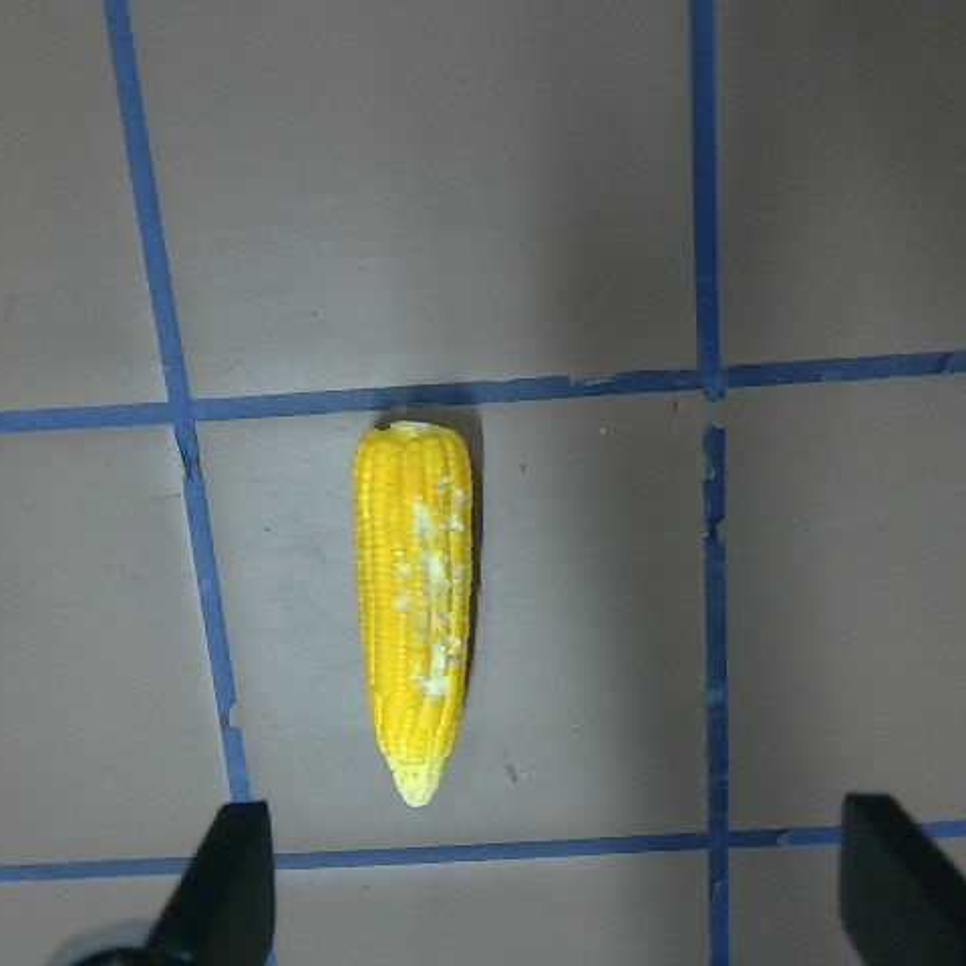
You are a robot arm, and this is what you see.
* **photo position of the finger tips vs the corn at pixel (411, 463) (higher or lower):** lower
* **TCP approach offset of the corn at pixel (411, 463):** 216 mm
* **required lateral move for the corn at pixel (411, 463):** left
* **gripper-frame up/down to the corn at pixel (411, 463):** 44 mm up
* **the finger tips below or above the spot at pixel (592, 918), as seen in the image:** above
